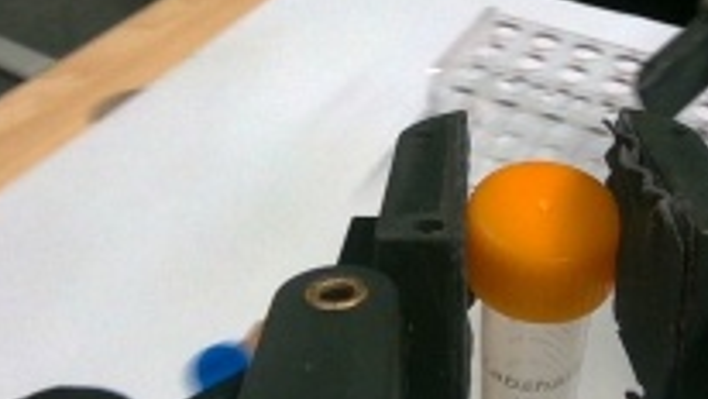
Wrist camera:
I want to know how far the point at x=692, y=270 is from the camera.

around 7.2 cm

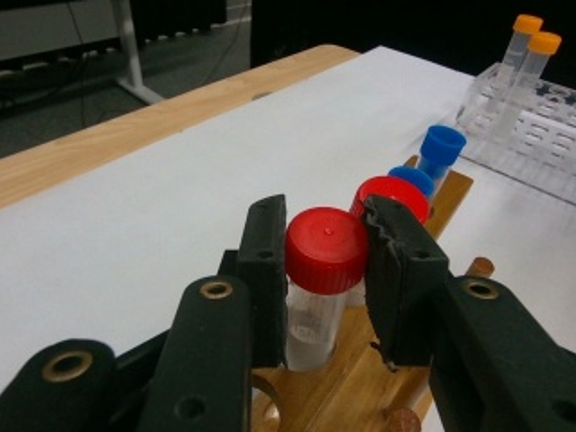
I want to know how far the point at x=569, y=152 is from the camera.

around 32.2 cm

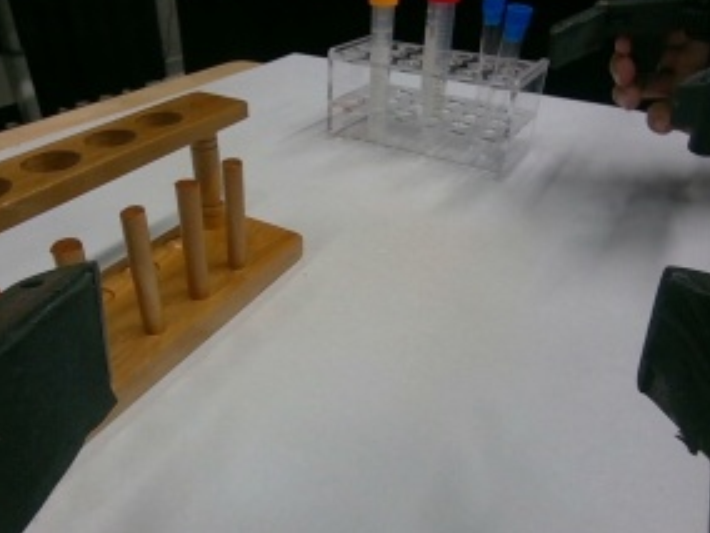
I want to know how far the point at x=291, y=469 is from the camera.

around 19.6 cm

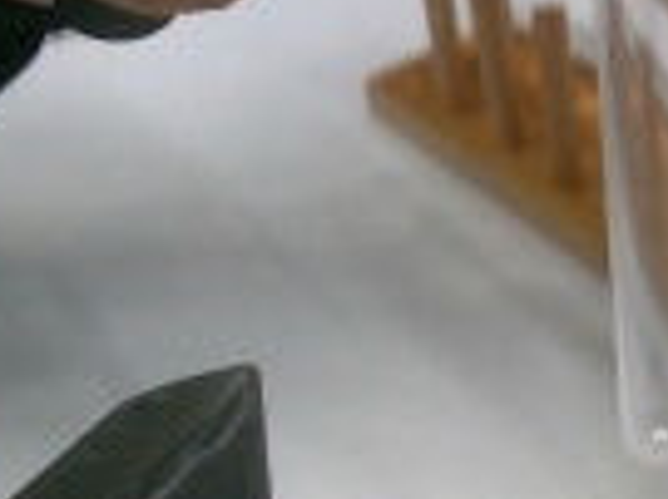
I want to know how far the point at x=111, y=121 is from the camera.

around 45.5 cm

